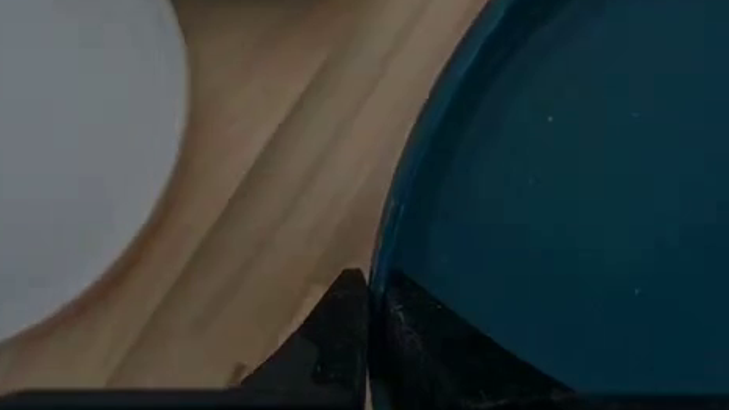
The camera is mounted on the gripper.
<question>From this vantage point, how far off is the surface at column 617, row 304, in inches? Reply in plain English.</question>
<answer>The distance between the lens and the surface at column 617, row 304 is 5.7 in.</answer>
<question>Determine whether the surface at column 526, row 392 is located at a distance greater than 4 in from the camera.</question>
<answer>No.</answer>
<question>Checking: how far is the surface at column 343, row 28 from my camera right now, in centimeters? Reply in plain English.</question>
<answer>From the lens, the surface at column 343, row 28 is about 26.9 cm away.</answer>
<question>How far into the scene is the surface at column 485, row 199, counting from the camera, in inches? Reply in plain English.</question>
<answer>Along the camera's viewing axis, the surface at column 485, row 199 is 4.8 in out.</answer>
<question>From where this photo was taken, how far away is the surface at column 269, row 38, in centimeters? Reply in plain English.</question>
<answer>The estimated depth of the surface at column 269, row 38 from the camera is 25.8 cm.</answer>
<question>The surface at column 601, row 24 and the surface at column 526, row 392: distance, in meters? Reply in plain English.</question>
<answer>The vector from the surface at column 601, row 24 to the surface at column 526, row 392 has a length of 0.092 m.</answer>
